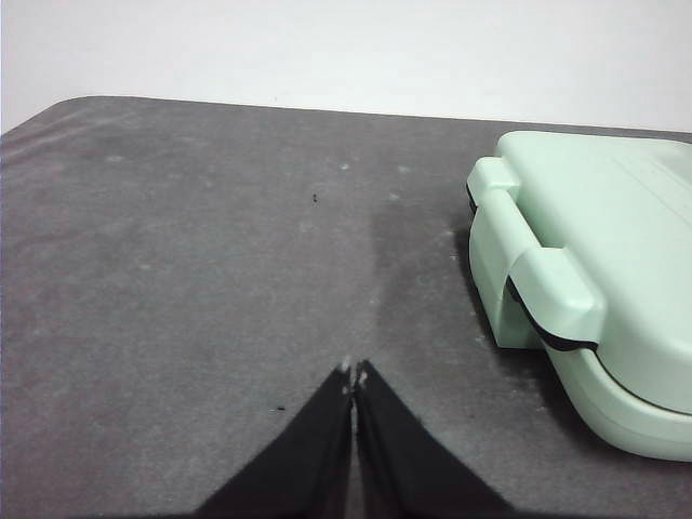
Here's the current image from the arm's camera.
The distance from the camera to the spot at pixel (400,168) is 531 millimeters.
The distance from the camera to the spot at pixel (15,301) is 309 millimeters.
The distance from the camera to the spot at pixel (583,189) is 298 millimeters.
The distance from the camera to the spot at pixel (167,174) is 476 millimeters.
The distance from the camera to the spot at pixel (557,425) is 258 millimeters.
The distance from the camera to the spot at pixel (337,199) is 458 millimeters.
